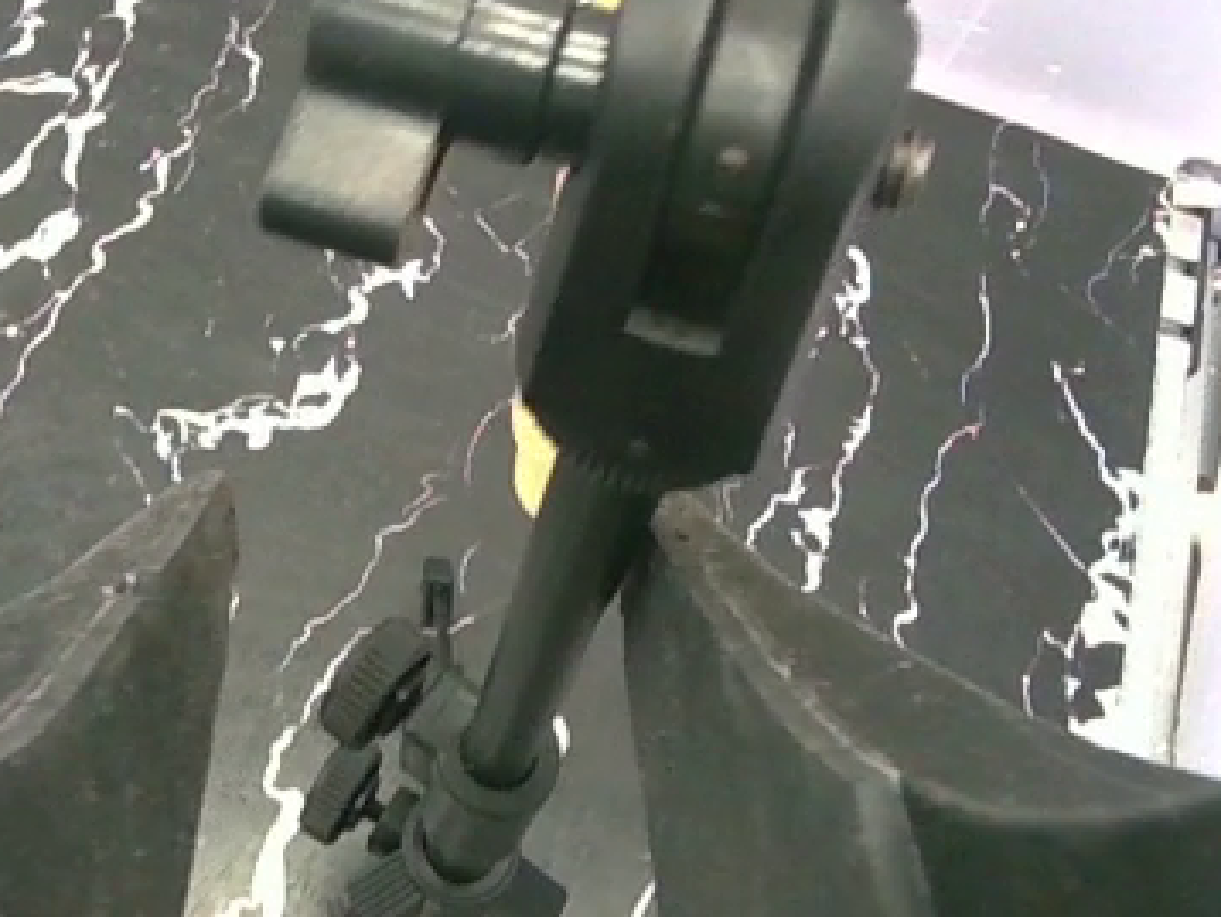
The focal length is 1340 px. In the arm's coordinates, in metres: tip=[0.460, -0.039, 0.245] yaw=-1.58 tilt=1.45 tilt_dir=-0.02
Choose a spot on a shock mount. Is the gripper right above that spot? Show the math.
Shock mount: pixel (717, 110)
Going straight down, the gripper lands at: (421, 508)
Error right in the image ~ 0.014 m
Error up in the image ~ -0.010 m (measured parallel to the ground, though from here the point appears above the landing spot)
Image right, in the arm's axes = (cos(yaw), sin(yaw)) = (cos(-1.58), sin(-1.58)) = (-0.009, -1.000)
Image up, in the arm's axes = (-sin(yaw), cos(yaw)) = (1.000, -0.009)
Move = error right * image right + error up * image up = 0.014 * (-0.009, -1.000) + (-0.010) * (1.000, -0.009) = (-0.010, -0.014) m
New position = tip + move = (0.460, -0.039) + (-0.010, -0.014) = (0.450, -0.053) m
Length of the move = sqrt((-0.010)**2 + (-0.014)**2) = 0.017 m
Lined up (within 0.02 m)? 0.017 < 0.02, so yes
